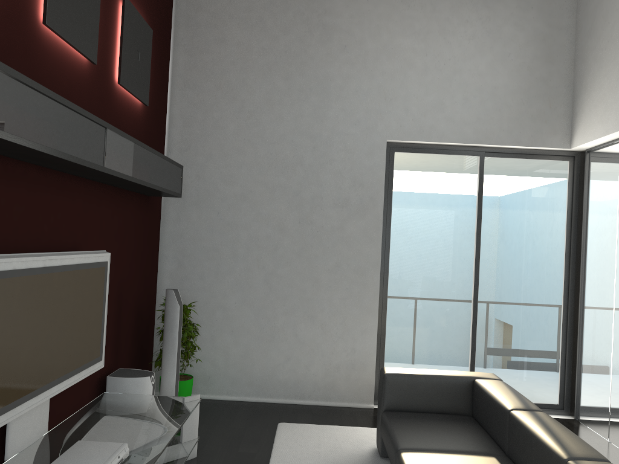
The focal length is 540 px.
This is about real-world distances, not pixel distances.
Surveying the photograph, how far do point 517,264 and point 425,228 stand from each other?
3.36 feet

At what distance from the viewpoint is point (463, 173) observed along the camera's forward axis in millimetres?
5515

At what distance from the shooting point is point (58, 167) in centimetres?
306

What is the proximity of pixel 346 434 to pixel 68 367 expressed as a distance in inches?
95.8

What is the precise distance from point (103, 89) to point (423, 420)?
331 cm

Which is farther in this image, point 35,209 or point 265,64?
point 265,64

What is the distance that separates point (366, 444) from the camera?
4342 millimetres

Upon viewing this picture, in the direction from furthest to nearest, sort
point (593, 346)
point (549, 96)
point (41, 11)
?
1. point (549, 96)
2. point (593, 346)
3. point (41, 11)

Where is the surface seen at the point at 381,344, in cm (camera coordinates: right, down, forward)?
(73, 115, 549)

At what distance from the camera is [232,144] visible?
545 cm

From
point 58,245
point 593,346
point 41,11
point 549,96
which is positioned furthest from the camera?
point 549,96

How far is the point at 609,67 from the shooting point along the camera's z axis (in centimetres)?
475

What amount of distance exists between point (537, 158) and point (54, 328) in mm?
4745

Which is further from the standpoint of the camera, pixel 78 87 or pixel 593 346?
pixel 593 346

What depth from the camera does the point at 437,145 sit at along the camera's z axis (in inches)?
217

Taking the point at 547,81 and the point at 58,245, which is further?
the point at 547,81

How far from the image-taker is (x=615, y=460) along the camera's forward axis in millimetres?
4303

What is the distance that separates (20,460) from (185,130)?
11.5ft

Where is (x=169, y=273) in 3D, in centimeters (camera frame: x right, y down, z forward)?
(-142, 42, 544)

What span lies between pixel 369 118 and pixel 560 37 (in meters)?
2.10

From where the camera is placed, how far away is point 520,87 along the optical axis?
5422 mm

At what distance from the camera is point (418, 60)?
5.44 meters

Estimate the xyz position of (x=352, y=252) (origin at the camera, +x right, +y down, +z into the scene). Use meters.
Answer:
(0.44, 0.20, 5.41)
